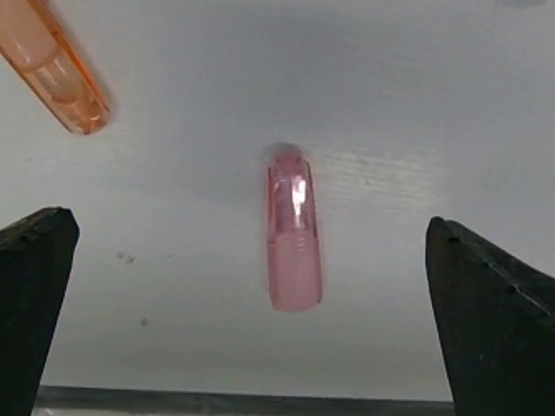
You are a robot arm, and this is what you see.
Any idea how wide the pink highlighter at (296, 282) is?
About 2.4 centimeters, judging by the image.
